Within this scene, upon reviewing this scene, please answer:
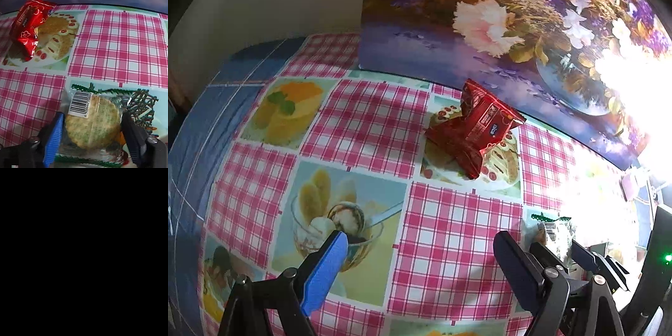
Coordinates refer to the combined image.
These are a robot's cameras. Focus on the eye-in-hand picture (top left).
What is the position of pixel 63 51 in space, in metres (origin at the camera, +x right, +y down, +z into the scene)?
(-0.027, -0.043, 0.167)

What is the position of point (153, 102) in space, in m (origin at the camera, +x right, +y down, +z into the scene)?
(0.075, 0.021, 0.125)

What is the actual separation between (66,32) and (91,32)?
0.037 m

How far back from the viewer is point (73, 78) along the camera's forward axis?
15.0 cm

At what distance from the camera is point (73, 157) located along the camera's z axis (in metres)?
0.112

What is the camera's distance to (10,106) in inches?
5.94

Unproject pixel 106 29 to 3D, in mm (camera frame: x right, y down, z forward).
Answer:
(32, -77, 171)

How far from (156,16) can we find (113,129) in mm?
191

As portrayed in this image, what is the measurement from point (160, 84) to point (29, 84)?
0.158m

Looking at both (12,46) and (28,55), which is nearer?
(28,55)

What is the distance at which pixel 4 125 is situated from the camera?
0.467 ft

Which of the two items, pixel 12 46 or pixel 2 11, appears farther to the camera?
pixel 2 11

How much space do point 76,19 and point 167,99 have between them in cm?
17.1

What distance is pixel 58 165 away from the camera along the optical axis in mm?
117

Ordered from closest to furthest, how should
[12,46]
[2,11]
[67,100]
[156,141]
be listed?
[156,141]
[67,100]
[12,46]
[2,11]

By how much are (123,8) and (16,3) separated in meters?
0.228

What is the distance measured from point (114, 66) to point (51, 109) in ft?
0.285

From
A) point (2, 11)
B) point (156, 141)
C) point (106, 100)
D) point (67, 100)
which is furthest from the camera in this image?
point (2, 11)

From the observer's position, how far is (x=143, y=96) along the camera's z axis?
130mm

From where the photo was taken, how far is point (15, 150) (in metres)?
0.069

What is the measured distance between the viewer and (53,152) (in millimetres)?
81

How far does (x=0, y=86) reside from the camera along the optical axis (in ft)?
0.543
